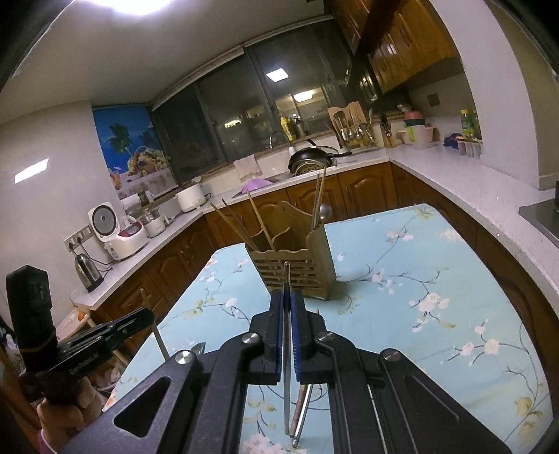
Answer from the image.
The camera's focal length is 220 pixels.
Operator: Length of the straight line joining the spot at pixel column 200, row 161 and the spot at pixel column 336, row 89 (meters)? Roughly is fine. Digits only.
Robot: 1.6
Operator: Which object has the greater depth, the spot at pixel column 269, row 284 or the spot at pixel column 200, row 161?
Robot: spot at pixel column 200, row 161
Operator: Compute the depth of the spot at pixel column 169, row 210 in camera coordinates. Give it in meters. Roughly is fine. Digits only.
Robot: 1.8
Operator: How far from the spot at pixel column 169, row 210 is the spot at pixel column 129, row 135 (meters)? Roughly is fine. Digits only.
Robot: 1.0
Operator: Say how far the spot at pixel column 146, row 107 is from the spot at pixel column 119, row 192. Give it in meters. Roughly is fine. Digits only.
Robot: 1.2
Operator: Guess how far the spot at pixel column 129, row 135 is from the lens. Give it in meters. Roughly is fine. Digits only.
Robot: 1.6
